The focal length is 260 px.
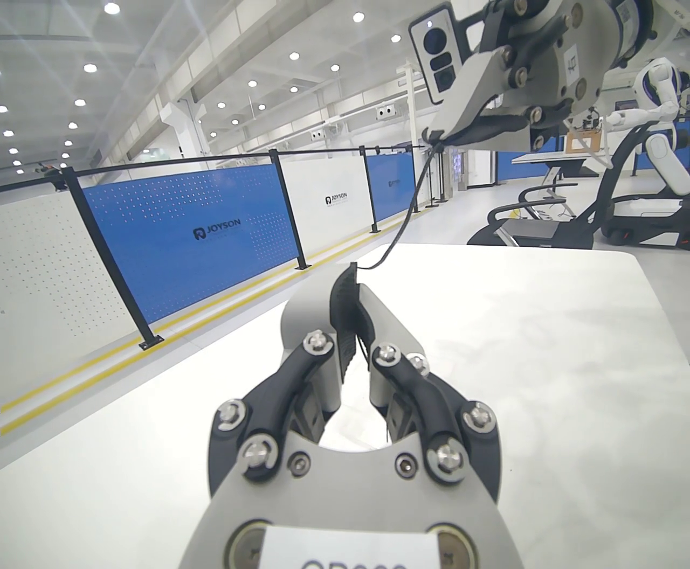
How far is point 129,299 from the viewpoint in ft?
5.312

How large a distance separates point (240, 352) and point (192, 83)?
606.3cm

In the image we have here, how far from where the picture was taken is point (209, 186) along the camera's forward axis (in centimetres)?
203.8

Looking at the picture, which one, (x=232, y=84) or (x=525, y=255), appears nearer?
(x=525, y=255)

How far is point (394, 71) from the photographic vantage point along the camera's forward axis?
4682 mm

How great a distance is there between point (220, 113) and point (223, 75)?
3.095 ft

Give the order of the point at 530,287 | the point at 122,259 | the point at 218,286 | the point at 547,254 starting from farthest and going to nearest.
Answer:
the point at 218,286, the point at 122,259, the point at 547,254, the point at 530,287

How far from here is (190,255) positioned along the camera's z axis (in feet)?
6.457

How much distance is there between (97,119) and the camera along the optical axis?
15.499 feet

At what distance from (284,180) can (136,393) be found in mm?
2644

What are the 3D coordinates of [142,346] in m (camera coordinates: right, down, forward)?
(-1.416, 0.416, 1.691)

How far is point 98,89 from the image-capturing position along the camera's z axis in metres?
4.023

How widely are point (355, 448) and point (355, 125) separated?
6212mm

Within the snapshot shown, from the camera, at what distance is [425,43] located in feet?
0.686

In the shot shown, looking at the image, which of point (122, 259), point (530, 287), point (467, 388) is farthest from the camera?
point (122, 259)

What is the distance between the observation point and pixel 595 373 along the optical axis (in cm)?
24.7

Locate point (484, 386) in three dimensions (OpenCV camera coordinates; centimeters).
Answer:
(13.8, 10.5, 26.2)

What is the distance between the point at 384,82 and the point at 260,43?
230.4cm

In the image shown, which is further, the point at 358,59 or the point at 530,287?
the point at 358,59

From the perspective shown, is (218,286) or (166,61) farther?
(166,61)

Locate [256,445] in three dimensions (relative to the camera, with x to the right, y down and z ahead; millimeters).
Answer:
(-23, 39, 61)

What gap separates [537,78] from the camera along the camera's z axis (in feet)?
0.497

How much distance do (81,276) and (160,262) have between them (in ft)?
1.454
